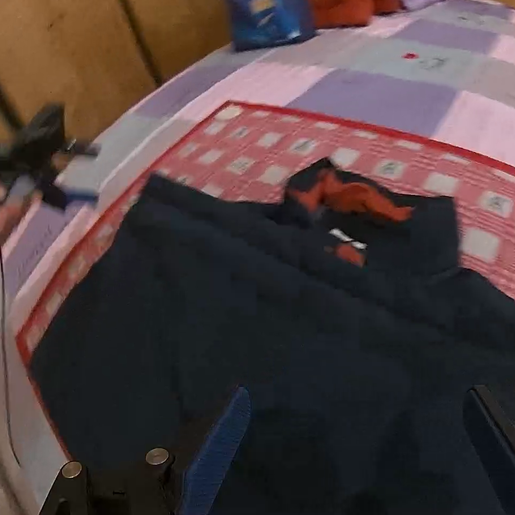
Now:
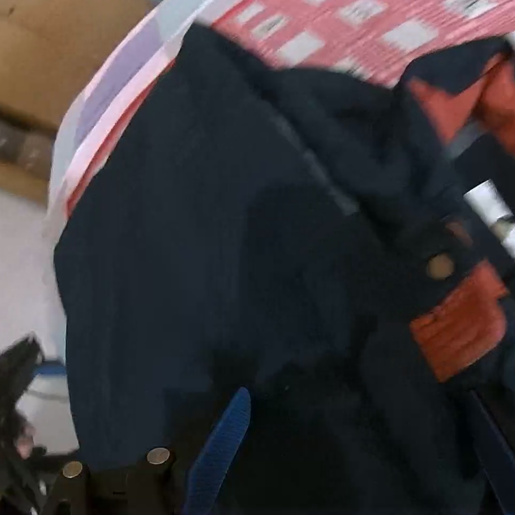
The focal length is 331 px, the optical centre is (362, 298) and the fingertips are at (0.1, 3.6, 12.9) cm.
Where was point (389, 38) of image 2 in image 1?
[262, 179]
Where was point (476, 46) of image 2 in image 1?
[313, 166]
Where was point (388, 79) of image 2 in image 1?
[269, 201]
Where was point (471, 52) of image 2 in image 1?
[311, 170]
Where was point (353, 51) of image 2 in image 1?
[243, 191]
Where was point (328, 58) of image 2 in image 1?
[229, 197]
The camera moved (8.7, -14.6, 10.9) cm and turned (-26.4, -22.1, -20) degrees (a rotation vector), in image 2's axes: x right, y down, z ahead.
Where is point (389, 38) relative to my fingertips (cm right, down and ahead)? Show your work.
In image 1: (262, 179)
Lens distortion: too large to triangulate
Estimated depth ≈ 20.8 cm
Right of the camera ≈ 2.2 cm
Down from the camera ≈ -21.2 cm
Offset = (right, down, depth) - fingertips = (2.2, -21.2, 20.8) - (0.1, 3.6, 12.9) = (2.1, -24.8, 7.9) cm
Between the fingers? no
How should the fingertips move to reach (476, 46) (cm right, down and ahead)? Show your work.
In image 1: (313, 166)
Lens distortion: too large to triangulate
Estimated depth ≈ 14.2 cm
Right of the camera ≈ 6.6 cm
Down from the camera ≈ -14.6 cm
Offset = (right, down, depth) - fingertips = (6.6, -14.6, 14.2) - (0.1, 3.6, 12.9) = (6.5, -18.2, 1.3) cm
Between the fingers? no
